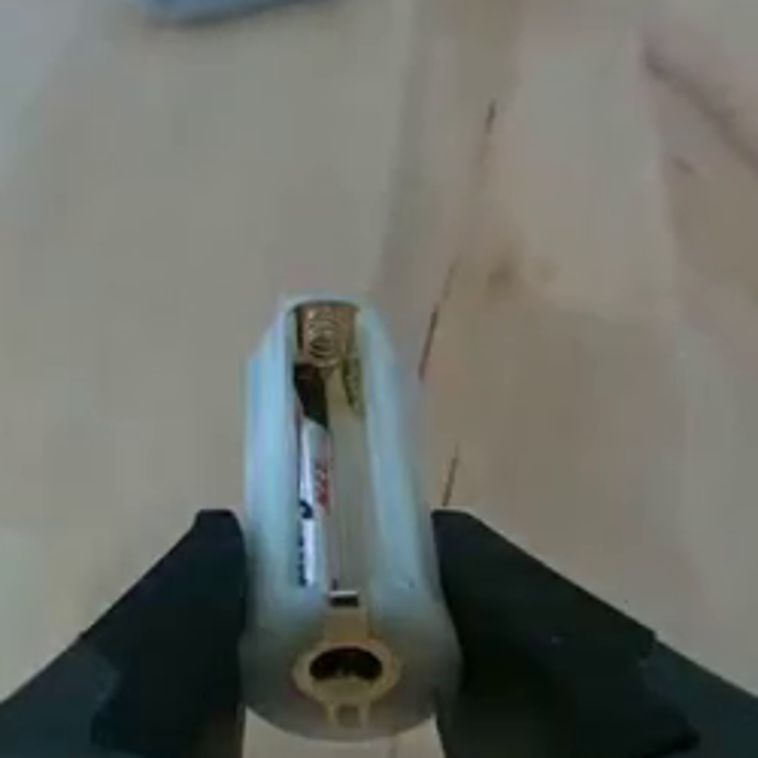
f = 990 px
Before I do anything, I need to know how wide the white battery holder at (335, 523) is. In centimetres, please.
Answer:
1.9 centimetres
